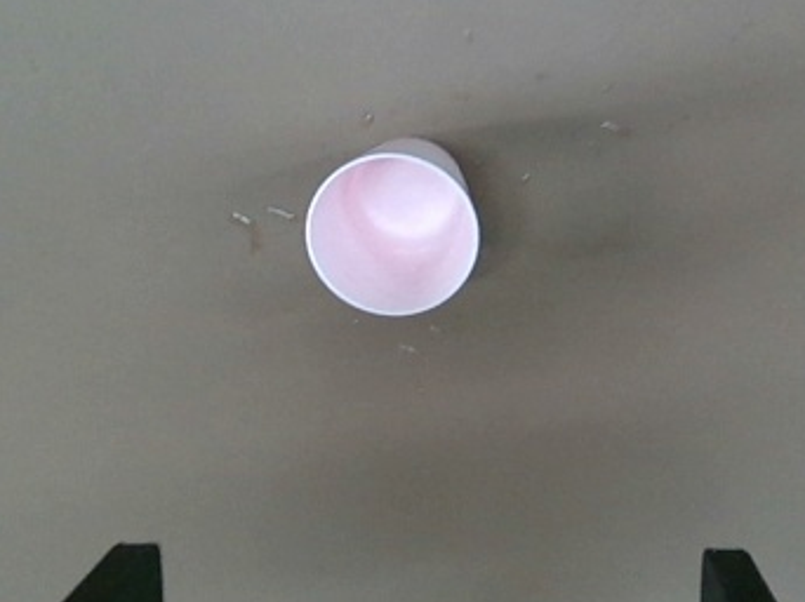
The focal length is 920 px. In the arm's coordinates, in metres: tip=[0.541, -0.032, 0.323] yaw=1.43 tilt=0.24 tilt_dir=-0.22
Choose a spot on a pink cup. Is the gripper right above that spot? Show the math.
Pink cup: at (389, 226)
Spot straight below the gripper: (484, 142)
Gap right in the image ≈ -0.051 m
Gap up in the image ≈ -0.043 m
Image right, in the arm's axes = (cos(yaw), sin(yaw)) = (cos(1.43), sin(1.43)) = (0.140, 0.990)
Image up, in the arm's axes = (-sin(yaw), cos(yaw)) = (-0.990, 0.140)
Move = gap right × image right + gap up × image up = -0.051 × (0.140, 0.990) + (-0.043) × (-0.990, 0.140) = (0.035, -0.057) m
New position = tip + move = (0.541, -0.032) + (0.035, -0.057) = (0.576, -0.089) m
Distance to move = √(0.035² + (-0.057)²) = 0.067 m
Lined up (within 0.02 m)? 0.067 ≥ 0.02, so no
